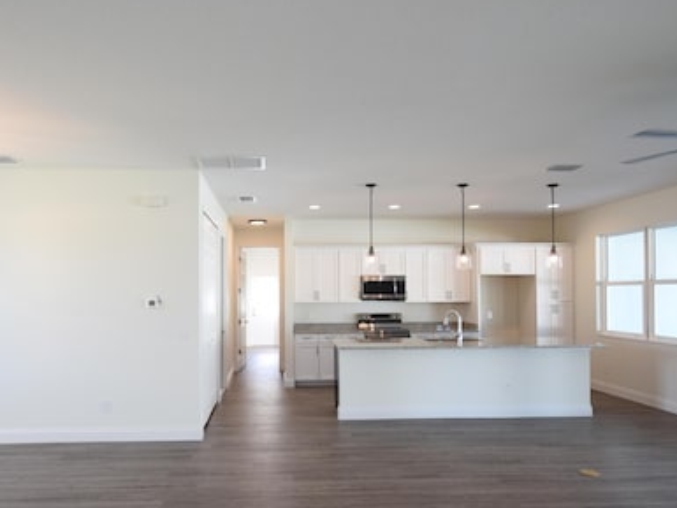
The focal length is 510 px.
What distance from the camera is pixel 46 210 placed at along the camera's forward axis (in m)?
4.84

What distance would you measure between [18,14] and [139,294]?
3.21 metres

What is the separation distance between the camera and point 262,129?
380cm

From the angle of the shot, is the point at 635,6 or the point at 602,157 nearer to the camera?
the point at 635,6

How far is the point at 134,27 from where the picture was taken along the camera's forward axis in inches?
90.0

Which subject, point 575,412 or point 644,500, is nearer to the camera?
point 644,500

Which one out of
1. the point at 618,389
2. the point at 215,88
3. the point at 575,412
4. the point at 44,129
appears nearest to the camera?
the point at 215,88

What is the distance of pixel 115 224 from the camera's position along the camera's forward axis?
16.2 ft

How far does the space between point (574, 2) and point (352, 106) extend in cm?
144

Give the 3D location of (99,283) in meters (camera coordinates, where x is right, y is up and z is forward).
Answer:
(-2.37, -0.30, 4.87)

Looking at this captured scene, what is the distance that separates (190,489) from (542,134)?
12.5ft

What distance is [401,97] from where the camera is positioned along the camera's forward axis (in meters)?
3.26

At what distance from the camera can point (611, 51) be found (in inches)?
107

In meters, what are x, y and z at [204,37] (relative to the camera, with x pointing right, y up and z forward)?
(-0.64, 1.02, 2.41)

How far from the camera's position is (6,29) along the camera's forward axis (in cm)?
223

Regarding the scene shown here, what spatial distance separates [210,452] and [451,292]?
195 inches

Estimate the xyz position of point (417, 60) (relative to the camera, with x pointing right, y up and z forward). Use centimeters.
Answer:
(40, 100, 274)

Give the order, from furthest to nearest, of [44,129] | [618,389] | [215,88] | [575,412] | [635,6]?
[618,389] > [575,412] > [44,129] > [215,88] > [635,6]

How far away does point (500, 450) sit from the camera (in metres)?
4.83

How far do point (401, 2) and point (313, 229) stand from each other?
6312mm

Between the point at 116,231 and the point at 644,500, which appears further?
the point at 116,231

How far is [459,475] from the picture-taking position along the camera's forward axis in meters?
4.15

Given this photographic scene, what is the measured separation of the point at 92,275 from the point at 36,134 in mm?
1595
